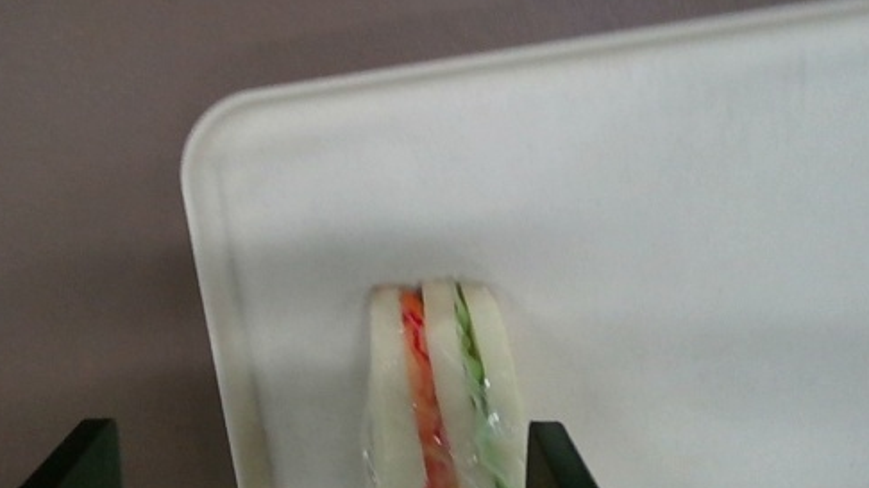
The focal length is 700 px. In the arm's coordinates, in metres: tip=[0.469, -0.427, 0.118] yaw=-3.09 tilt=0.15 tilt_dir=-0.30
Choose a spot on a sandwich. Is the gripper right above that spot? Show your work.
Sandwich: at (444, 456)
Spot straight below the gripper: (369, 347)
Error right in the picture ≈ 0.025 m
Error up in the picture ≈ -0.023 m
Picture right, in the arm's axes = (cos(yaw), sin(yaw)) = (cos(-3.09), sin(-3.09)) = (-0.999, -0.052)
Picture up, in the arm's axes = (-sin(yaw), cos(yaw)) = (0.052, -0.999)
Move = error right × picture right + error up × picture up = 0.025 × (-0.999, -0.052) + (-0.023) × (0.052, -0.999) = (-0.026, 0.022) m
Target = tip + move = (0.469, -0.427) + (-0.026, 0.022) = (0.443, -0.405) m
Length of the move = √((-0.026)² + 0.022²) = 0.034 m
Lined up (within 0.02 m)? 0.034 ≥ 0.02, so no
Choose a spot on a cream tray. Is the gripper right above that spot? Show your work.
Cream tray: at (735, 201)
Spot straight below the gripper: (369, 347)
Error right in the picture ≈ 0.129 m
Error up in the picture ≈ 0.042 m
Picture right, in the arm's axes = (cos(yaw), sin(yaw)) = (cos(-3.09), sin(-3.09)) = (-0.999, -0.052)
Picture up, in the arm's axes = (-sin(yaw), cos(yaw)) = (0.052, -0.999)
Move = error right × picture right + error up × picture up = 0.129 × (-0.999, -0.052) + 0.042 × (0.052, -0.999) = (-0.127, -0.049) m
Target = tip + move = (0.469, -0.427) + (-0.127, -0.049) = (0.342, -0.476) m
Length of the move = √((-0.127)² + (-0.049)²) = 0.136 m
Lined up (within 0.02 m)? 0.136 ≥ 0.02, so no
